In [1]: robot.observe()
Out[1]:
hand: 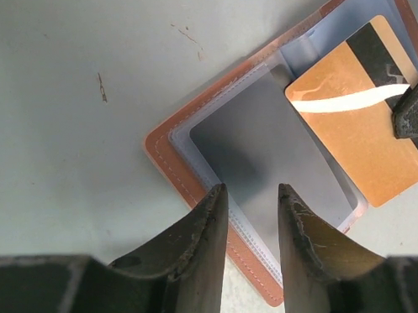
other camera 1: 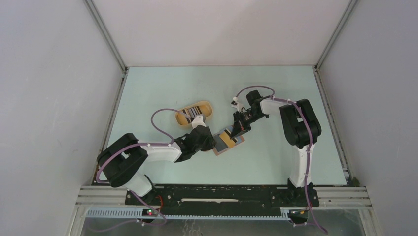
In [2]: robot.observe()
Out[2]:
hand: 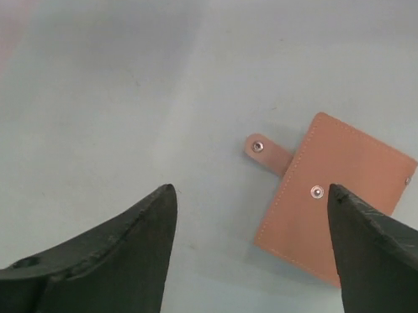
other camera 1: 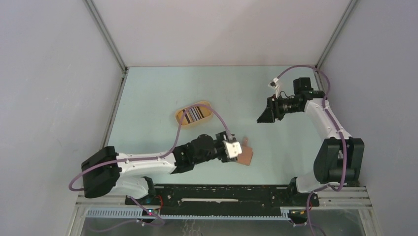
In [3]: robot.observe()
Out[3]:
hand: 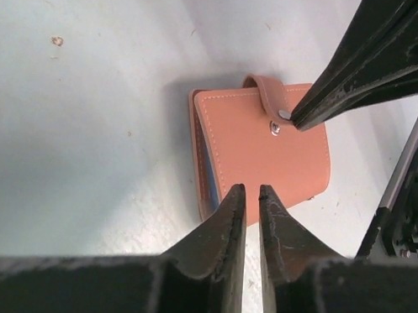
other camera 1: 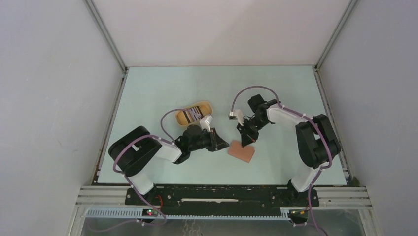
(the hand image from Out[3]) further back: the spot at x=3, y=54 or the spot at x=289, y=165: The spot at x=289, y=165
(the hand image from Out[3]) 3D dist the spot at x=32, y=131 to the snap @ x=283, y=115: 12.4cm
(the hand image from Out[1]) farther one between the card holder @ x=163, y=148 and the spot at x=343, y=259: The card holder @ x=163, y=148
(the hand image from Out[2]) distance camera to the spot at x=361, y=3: 31.8cm
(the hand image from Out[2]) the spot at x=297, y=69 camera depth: 33.2cm
